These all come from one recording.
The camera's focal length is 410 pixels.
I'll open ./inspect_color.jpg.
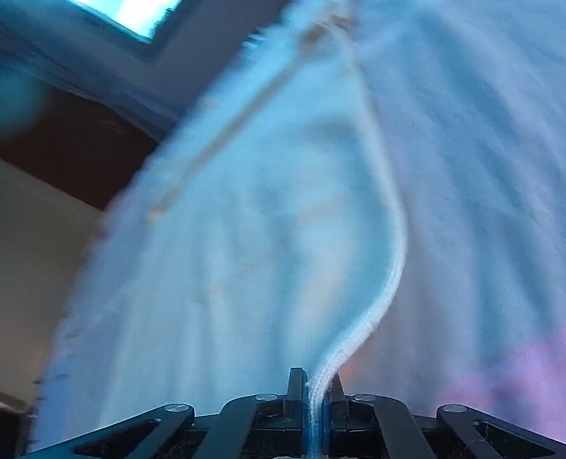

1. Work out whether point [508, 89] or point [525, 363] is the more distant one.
Point [508, 89].
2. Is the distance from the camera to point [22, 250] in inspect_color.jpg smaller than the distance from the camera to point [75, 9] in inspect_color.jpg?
No.
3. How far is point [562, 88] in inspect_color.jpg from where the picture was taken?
Around 15.9 cm.
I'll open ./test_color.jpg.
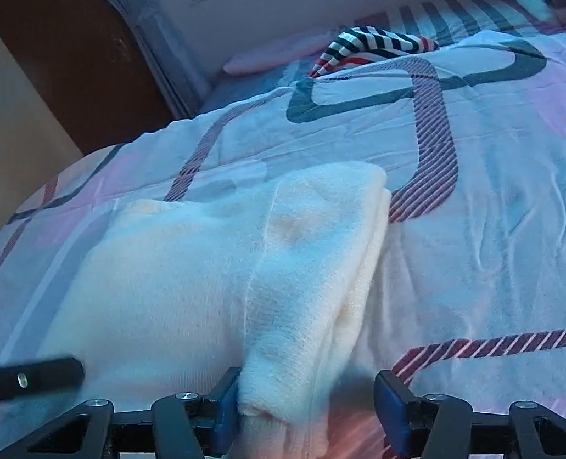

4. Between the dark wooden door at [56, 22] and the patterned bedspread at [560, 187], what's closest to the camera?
The patterned bedspread.
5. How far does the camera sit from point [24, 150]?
Around 211.3 cm.
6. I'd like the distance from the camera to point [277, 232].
Around 18.9 cm.
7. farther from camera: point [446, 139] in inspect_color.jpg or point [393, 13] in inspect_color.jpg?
Point [393, 13] in inspect_color.jpg.
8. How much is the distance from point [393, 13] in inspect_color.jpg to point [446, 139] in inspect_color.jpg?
Around 18.9 cm.
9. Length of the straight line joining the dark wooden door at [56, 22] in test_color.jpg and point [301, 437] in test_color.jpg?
Around 242.9 cm.
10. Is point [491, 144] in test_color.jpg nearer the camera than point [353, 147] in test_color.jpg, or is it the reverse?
Point [491, 144] in test_color.jpg.
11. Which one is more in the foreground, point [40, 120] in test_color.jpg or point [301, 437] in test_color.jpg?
Point [301, 437] in test_color.jpg.
